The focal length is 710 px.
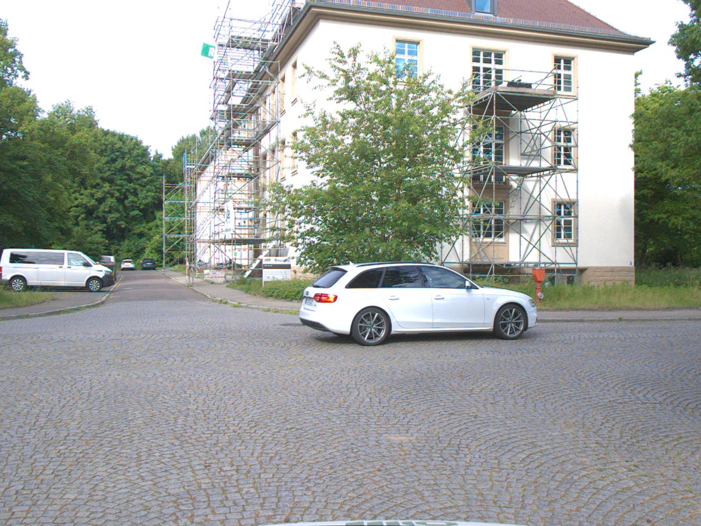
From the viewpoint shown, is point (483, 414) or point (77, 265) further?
point (77, 265)

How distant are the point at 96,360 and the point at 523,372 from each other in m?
6.24

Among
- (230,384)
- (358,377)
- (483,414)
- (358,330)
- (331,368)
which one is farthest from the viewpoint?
(358,330)

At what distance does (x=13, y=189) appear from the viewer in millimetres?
47085

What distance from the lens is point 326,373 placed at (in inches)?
373

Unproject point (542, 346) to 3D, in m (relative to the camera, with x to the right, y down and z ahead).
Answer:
(3.32, 1.38, 12.15)

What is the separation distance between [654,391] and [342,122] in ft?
69.3

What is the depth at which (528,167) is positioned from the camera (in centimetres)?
3124

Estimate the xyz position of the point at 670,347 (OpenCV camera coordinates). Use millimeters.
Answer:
(5580, 1410, 12217)

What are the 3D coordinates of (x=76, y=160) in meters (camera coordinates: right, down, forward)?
(-25.34, -9.02, 65.89)

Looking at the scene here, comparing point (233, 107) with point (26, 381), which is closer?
point (26, 381)

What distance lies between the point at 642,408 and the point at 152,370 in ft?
20.3

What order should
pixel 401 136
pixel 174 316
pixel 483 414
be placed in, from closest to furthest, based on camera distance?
pixel 483 414, pixel 174 316, pixel 401 136

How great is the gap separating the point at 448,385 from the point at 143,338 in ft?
22.5

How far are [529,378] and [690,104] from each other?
715 inches

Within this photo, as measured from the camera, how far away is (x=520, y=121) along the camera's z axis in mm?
34361

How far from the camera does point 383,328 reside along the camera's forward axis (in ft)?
41.2

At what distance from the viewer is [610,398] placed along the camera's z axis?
7972mm

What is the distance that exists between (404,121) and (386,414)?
1833cm

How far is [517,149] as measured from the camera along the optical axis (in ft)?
113

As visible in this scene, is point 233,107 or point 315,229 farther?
point 233,107

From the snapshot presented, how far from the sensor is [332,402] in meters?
7.50

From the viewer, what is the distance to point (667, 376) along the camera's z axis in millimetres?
9273
